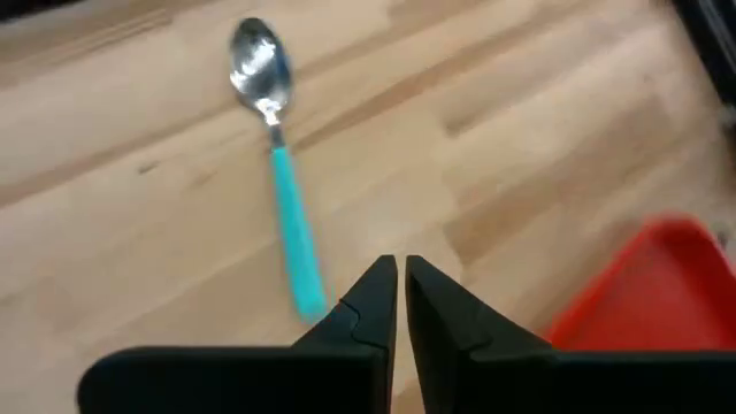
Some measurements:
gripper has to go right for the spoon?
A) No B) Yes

A

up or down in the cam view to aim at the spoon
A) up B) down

A

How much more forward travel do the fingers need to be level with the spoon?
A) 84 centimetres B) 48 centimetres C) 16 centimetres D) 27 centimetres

C

